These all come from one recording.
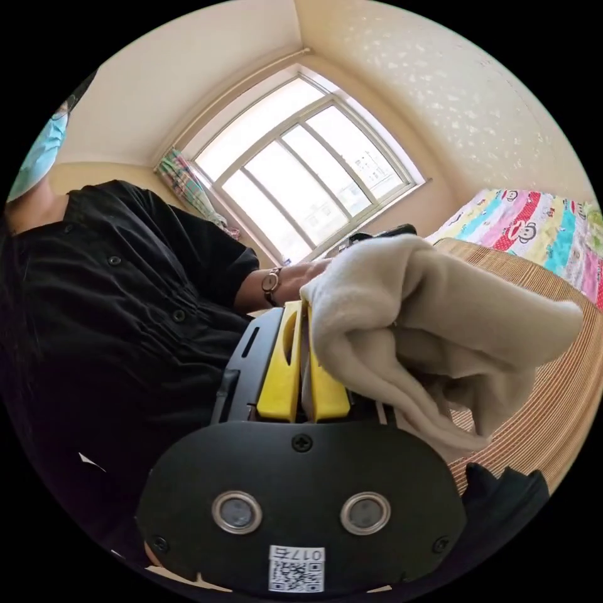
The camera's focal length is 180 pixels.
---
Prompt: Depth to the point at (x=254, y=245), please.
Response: ~5.5 feet

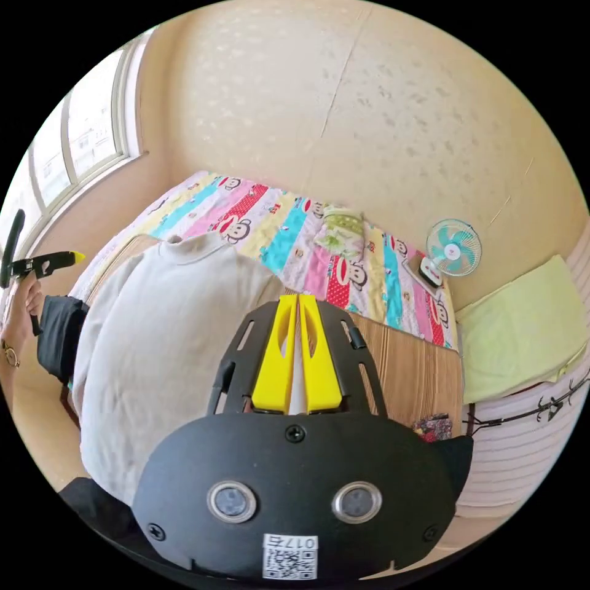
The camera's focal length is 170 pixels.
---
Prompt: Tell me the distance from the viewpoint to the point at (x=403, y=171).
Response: ~2.4 feet

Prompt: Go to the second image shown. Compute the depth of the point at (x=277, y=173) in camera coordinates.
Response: ~3.3 feet

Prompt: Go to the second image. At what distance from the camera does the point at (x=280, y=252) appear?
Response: ~2.5 feet

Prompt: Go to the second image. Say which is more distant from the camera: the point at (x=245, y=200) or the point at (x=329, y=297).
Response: The point at (x=245, y=200)

